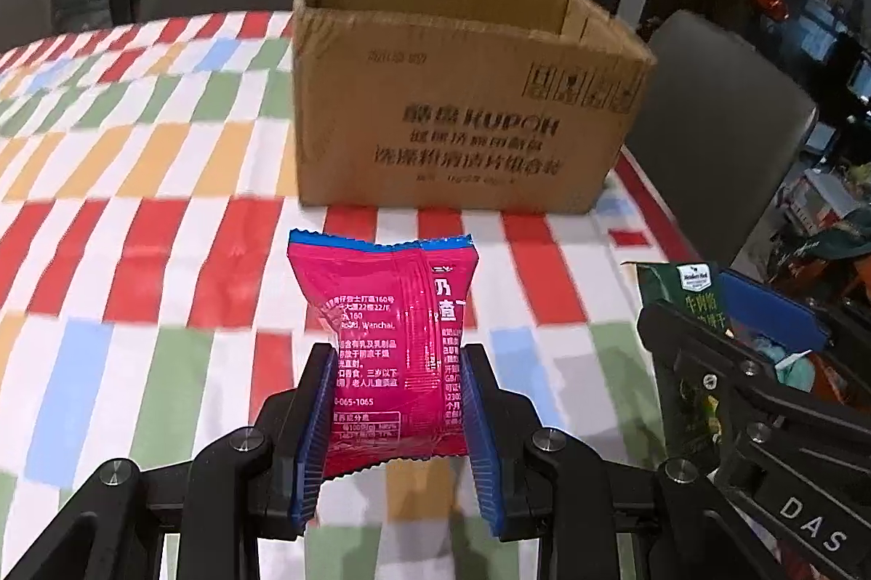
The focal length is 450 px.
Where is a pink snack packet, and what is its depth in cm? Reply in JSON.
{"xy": [392, 301], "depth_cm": 11.7}
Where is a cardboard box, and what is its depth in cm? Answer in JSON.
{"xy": [452, 89], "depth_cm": 25.0}
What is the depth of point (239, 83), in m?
0.444
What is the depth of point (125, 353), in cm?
22.4
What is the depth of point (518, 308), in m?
0.279
